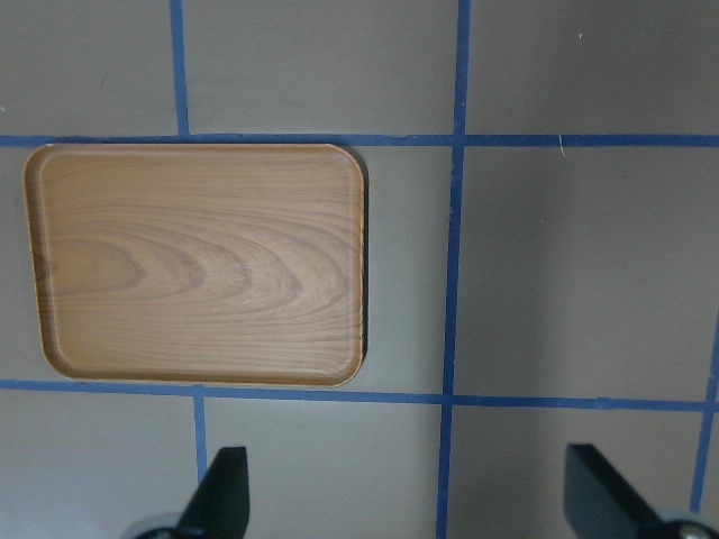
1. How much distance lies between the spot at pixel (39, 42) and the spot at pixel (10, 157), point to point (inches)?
4.2 inches
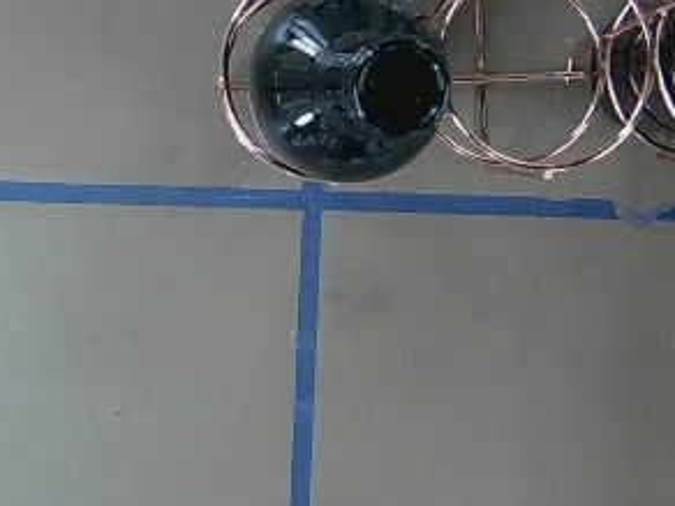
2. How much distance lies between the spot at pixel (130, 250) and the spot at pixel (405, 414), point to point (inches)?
6.3 inches
